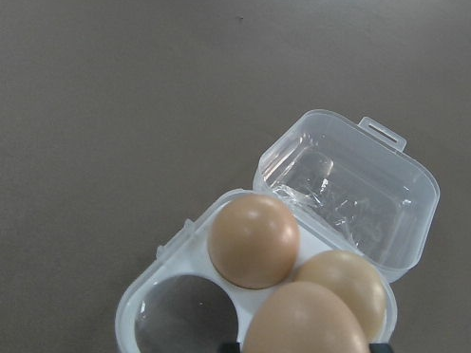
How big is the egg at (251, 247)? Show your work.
True span ≈ 4.0 cm
Edges: (242, 287), (265, 195)
Apparent span = sqrt((265 - 242)^2 + (287 - 195)^2) = 95 px
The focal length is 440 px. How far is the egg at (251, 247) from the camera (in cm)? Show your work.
Depth = focal length * true span / apparent span = 440 * 4.0 / 95 = 18.5 cm
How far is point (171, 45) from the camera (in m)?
0.356
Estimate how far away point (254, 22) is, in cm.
41.9
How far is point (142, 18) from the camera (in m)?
0.370
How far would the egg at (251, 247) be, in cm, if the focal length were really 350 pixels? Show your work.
Depth = focal length * true span / apparent span = 350 * 4.0 / 95 = 14.7 cm
